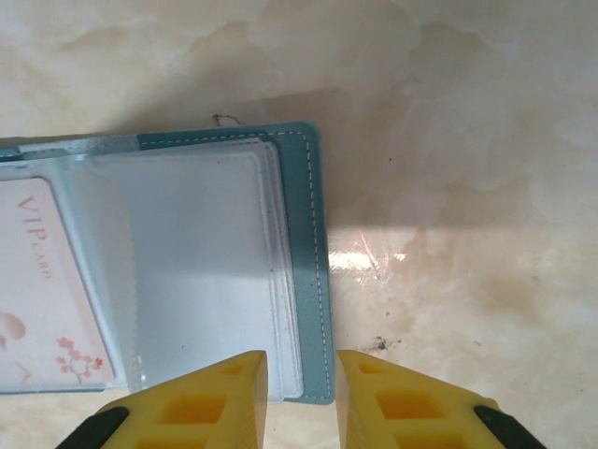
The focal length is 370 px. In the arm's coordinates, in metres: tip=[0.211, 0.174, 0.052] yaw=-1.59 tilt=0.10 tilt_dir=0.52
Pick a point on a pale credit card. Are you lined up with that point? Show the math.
Pale credit card: pixel (50, 339)
Where the gripper would land: (306, 279)
Gap right in the picture ≈ -0.100 m
Gap up in the picture ≈ -0.024 m
Picture right, in the arm's axes = (cos(yaw), sin(yaw)) = (cos(-1.59), sin(-1.59)) = (-0.019, -1.000)
Picture up, in the arm's axes = (-sin(yaw), cos(yaw)) = (1.000, -0.019)
Move = gap right × picture right + gap up × picture up = -0.100 × (-0.019, -1.000) + (-0.024) × (1.000, -0.019) = (-0.022, 0.100) m
New position = tip + move = (0.211, 0.174) + (-0.022, 0.100) = (0.189, 0.274) m
Distance to move = √((-0.022)² + 0.100²) = 0.102 m
Lined up (within 0.02 m)? 0.102 ≥ 0.02, so no
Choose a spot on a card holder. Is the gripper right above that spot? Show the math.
Card holder: pixel (198, 245)
Where the gripper would land: (306, 279)
Gap right in the picture ≈ -0.038 m
Gap up in the picture ≈ 0.014 m
Picture right, in the arm's axes = (cos(yaw), sin(yaw)) = (cos(-1.59), sin(-1.59)) = (-0.019, -1.000)
Picture up, in the arm's axes = (-sin(yaw), cos(yaw)) = (1.000, -0.019)
Move = gap right × picture right + gap up × picture up = -0.038 × (-0.019, -1.000) + 0.014 × (1.000, -0.019) = (0.015, 0.038) m
New position = tip + move = (0.211, 0.174) + (0.015, 0.038) = (0.226, 0.212) m
Distance to move = √(0.015² + 0.038²) = 0.041 m
Lined up (within 0.02 m)? 0.041 ≥ 0.02, so no
